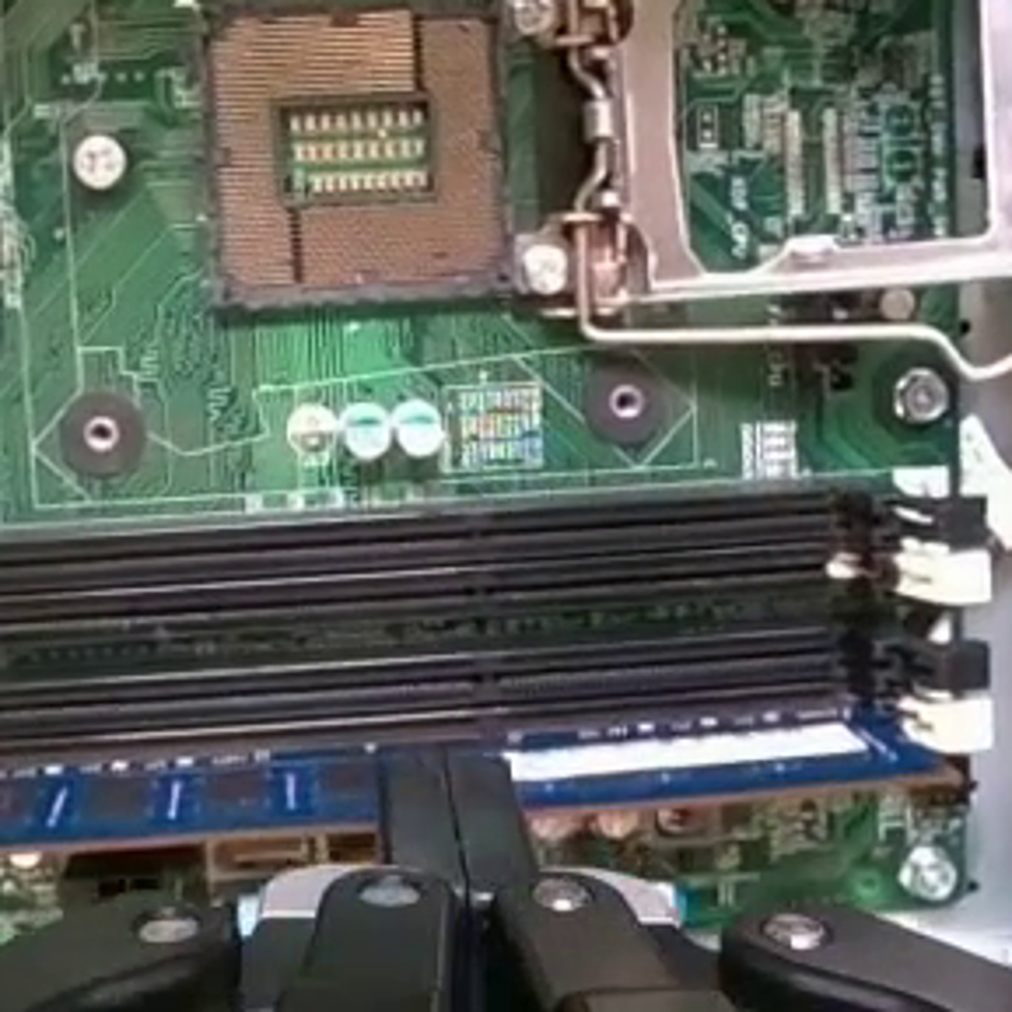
**Question:** Compute the depth of the open processor socket in camera coordinates. Reply in plain English.
**Answer:** 0.194 m from the camera.

**Question:** Compute the depth of the ram in camera coordinates. Reply in plain English.
**Answer:** 0.182 m from the camera.

**Question:** Compute the depth of the green motherboard in camera coordinates. Reply in plain English.
**Answer:** 0.195 m from the camera.

**Question:** Teleop here, how wide is the open processor socket so I can set the jaws? Reply in plain English.
**Answer:** Somewhere near 0.040 m.

